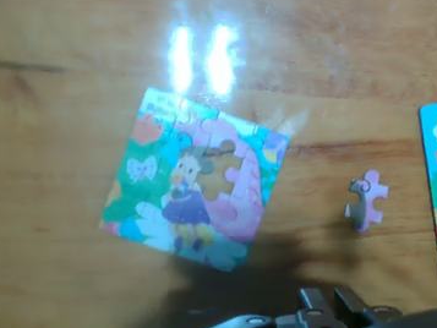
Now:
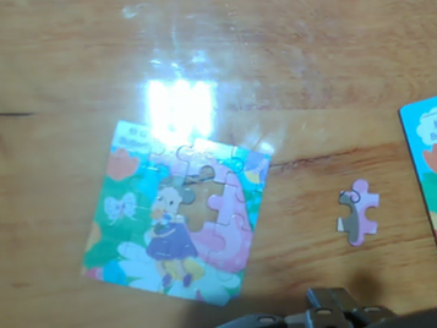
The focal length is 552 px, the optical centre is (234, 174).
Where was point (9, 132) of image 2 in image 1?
[41, 86]
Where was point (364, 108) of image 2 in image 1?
[385, 102]
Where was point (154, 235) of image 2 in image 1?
[171, 199]
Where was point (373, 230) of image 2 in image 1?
[378, 219]
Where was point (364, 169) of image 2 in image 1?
[377, 161]
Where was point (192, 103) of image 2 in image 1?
[220, 78]
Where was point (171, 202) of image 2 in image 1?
[191, 170]
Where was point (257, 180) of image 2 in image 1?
[274, 159]
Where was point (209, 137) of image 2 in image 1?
[233, 113]
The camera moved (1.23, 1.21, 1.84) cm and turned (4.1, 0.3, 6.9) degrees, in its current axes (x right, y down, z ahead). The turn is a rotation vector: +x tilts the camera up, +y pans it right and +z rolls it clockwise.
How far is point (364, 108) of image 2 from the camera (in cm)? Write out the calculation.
In image 1: (385, 102)
Lens distortion: small
With the camera's turn undone = (385, 102) rotated by (-4.1, -0.3, -6.9) degrees = (373, 125)
Parallax in y = 125 - 108 = 17 px
Pixels from centre = 125 - 174 = -49 px
Depth = (focal length · move down - pixels from centre · move ahead) / parallax = (552 · 1.21 - (-49) · 1.84) / 17 = (667.92 - (-90.16)) / 17 = 758.08 / 17 = 44.6 cm
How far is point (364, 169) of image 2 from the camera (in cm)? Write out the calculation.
In image 1: (377, 161)
Lens distortion: small
With the camera's turn undone = (377, 161) rotated by (-4.1, -0.3, -6.9) degrees = (374, 184)
Parallax in y = 184 - 169 = 15 px
Pixels from centre = 184 - 174 = 10 px
Depth = (focal length · move down - pixels from centre · move ahead) / parallax = (552 · 1.21 - 10 · 1.84) / 15 = (667.92 - 18.4) / 15 = 649.52 / 15 = 43.3 cm
